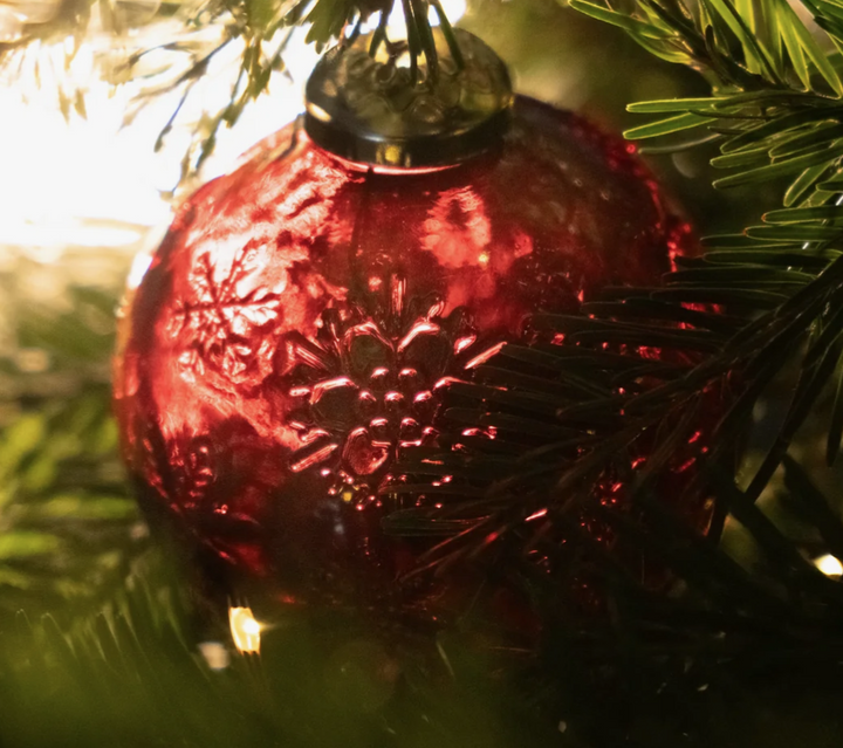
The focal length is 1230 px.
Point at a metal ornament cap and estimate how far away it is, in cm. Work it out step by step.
Pixel: (408, 108)
Opposite edges: (307, 108), (513, 98)
Apparent size = √((513 − 307)² + (108 − 98)²) = 206 px
True size ≈ 2.7 cm
Distance = focal length × true size / apparent size = 1230 × 2.7 / 206 = 16.1 cm
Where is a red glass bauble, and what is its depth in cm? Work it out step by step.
Pixel: (354, 328)
Opposite edges: (143, 492), (621, 141)
Apparent size = √((621 − 143)² + (492 − 141)²) = 593 px
True size ≈ 7.6 cm
Distance = focal length × true size / apparent size = 1230 × 7.6 / 593 = 15.8 cm
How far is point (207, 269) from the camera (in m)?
0.163
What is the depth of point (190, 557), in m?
0.172
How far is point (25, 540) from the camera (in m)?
0.170
